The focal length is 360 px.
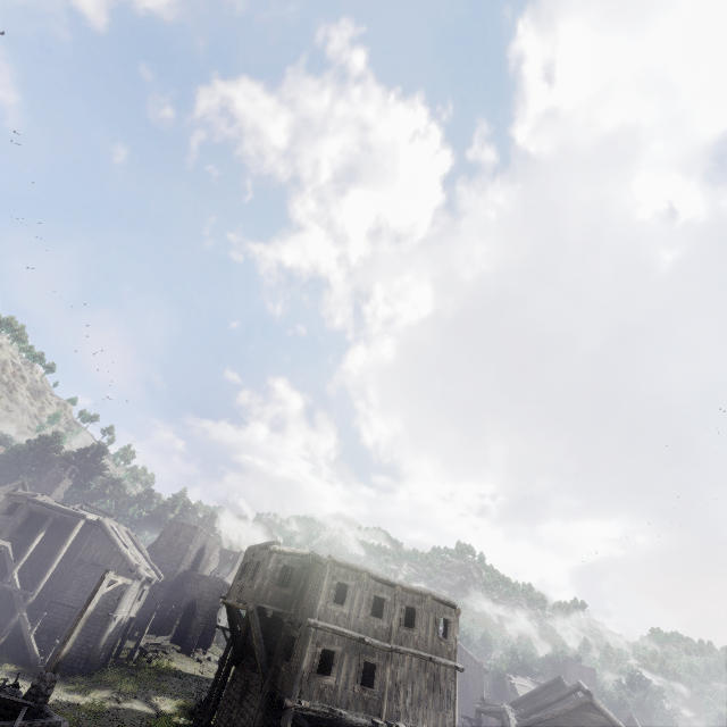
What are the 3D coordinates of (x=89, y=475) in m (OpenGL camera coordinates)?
(-58.91, -24.03, -78.06)

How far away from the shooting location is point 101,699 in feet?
72.9

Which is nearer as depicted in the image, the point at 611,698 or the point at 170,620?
the point at 170,620

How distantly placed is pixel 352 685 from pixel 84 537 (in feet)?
86.6

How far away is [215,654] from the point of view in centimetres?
3869

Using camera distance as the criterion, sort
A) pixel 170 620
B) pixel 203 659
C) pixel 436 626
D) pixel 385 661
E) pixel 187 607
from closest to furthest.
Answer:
1. pixel 385 661
2. pixel 436 626
3. pixel 203 659
4. pixel 170 620
5. pixel 187 607

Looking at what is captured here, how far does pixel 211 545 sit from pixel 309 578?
34380 mm

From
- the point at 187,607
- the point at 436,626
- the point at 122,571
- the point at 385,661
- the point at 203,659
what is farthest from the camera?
the point at 187,607

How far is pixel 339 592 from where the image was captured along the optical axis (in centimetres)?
2041

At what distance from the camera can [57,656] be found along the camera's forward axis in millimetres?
14297

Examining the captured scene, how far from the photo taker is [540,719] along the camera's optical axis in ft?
75.9

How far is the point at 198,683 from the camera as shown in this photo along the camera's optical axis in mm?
30422

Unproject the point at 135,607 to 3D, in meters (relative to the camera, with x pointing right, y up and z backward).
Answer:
(-19.41, -20.77, -30.98)

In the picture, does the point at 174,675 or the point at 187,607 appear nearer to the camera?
the point at 174,675

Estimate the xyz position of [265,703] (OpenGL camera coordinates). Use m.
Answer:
(-4.43, -15.34, -16.39)

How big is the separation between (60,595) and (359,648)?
25.3 m

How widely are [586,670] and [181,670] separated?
64.7 meters

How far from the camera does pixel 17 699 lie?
12812 millimetres

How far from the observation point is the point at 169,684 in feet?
92.2

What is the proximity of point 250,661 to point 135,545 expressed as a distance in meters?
21.3

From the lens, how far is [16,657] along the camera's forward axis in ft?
83.1

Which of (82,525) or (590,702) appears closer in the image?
(590,702)

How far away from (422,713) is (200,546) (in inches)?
1397
